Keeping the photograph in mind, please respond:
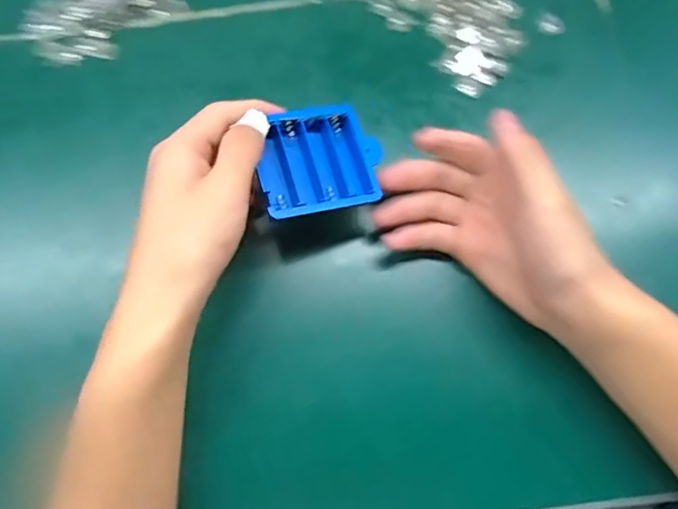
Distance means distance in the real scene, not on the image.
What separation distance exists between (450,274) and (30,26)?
1.173 ft

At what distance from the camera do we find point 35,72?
0.35m

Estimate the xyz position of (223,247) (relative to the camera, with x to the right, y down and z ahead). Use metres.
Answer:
(-0.059, -0.003, 0.249)

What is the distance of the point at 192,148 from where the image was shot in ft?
0.86

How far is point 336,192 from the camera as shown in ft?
0.97

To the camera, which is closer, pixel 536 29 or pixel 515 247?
pixel 515 247

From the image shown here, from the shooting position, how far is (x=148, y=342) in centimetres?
22.7

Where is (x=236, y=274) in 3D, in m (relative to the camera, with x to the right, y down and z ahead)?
(-0.069, 0.013, 0.327)

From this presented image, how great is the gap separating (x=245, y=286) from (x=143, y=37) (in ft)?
0.67

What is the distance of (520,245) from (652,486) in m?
0.17

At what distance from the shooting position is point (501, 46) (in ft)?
1.21

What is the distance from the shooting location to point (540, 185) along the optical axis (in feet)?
0.87

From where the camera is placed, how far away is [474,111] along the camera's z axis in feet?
1.19

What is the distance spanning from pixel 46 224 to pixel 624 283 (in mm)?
376

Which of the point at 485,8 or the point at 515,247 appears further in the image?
the point at 485,8

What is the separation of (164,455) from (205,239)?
0.406 ft

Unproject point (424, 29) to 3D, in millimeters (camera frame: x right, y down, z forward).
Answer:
(62, -166, 370)

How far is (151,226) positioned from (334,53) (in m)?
0.20

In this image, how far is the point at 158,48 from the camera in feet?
1.19

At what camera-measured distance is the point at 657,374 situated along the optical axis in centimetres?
27.9

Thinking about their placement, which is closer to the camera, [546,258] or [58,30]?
[546,258]
